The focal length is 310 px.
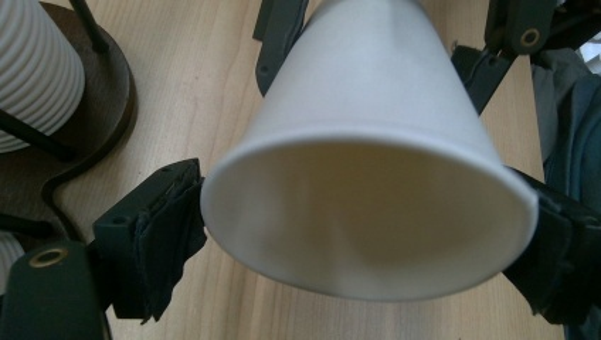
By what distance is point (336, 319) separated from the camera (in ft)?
0.551

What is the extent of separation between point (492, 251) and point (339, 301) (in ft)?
0.405

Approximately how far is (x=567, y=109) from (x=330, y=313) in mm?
251

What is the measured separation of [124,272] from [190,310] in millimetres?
109

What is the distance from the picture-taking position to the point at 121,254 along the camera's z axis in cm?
5.9

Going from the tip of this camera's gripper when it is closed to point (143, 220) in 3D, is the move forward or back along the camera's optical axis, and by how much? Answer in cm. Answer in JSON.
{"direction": "back", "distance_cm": 5.1}

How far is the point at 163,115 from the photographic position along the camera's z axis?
0.590 feet

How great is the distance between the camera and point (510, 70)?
9.87 inches

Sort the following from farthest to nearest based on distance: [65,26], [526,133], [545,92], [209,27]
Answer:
[545,92] → [526,133] → [209,27] → [65,26]

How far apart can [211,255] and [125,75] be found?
0.111 meters

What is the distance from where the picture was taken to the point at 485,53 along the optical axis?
0.096m

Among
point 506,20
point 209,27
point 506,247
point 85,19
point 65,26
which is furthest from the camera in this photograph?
point 209,27

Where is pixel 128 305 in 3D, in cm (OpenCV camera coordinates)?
(-3.5, 2.8, 6.3)

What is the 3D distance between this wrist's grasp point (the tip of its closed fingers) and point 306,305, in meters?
0.087

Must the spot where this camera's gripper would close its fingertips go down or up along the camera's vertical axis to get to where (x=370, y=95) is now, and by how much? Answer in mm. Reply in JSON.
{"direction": "up", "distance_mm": 18}

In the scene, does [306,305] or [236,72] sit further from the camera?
[236,72]

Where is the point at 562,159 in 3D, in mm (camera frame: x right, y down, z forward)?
(197, -7, 228)

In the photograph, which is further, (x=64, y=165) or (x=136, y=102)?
(x=136, y=102)

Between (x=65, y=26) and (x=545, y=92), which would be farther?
(x=545, y=92)

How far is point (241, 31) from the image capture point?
20.7 cm

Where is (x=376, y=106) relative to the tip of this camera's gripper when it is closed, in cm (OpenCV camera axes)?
(0.1, -1.6, -6.7)

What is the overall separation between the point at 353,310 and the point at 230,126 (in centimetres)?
12.8

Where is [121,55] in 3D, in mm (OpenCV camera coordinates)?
(-101, -65, 173)

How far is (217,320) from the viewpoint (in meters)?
0.156

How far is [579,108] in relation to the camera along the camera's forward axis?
24.3 cm

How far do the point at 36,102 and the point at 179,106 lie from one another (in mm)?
66

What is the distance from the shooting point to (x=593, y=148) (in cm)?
21.8
